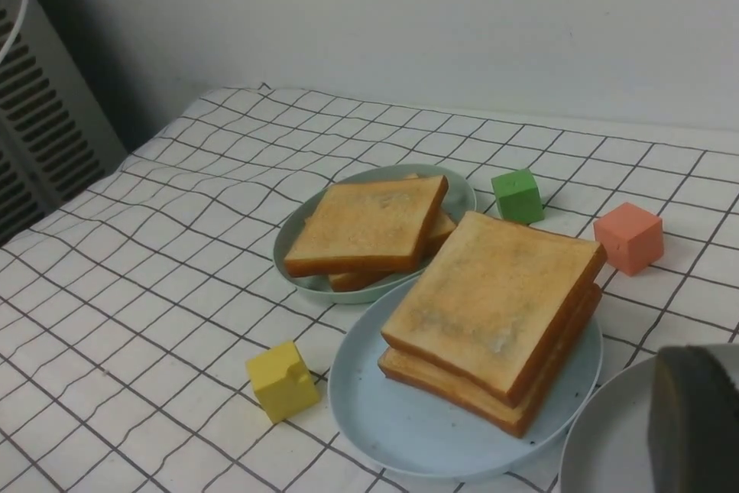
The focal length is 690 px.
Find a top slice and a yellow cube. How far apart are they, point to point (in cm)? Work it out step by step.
Top slice: pixel (485, 310), depth ≈ 44.5 cm
Yellow cube: pixel (281, 381), depth ≈ 46.3 cm
Gap across the image ≈ 14.4 cm
Depth gap = 46.3 - 44.5 = 1.8 cm
Distance = √(gap across the image² + depth gap²) = √(14.4² + 1.8²) = 14.5 cm
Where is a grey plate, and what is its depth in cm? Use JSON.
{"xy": [604, 455], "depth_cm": 39.6}
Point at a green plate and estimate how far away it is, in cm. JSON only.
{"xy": [461, 197], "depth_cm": 63.0}
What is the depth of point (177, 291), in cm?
63.5
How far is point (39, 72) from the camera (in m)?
0.99
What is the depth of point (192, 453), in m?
0.47
